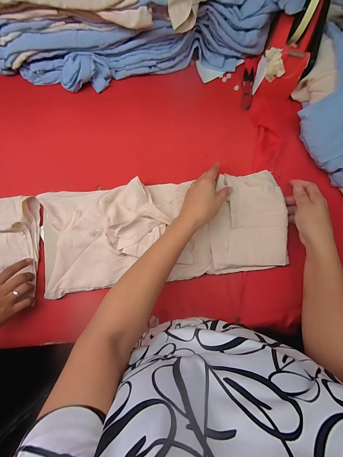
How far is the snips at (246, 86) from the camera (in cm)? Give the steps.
Edges: (251, 68), (247, 109)
Physical span ≈ 9.6 cm
Apparent span = √((251 - 247)² + (109 - 68)²) = 41 px
Focal length ≈ 200 px
Depth = focal length × physical span / apparent span = 200 × 9.6 / 41 = 46.8 cm
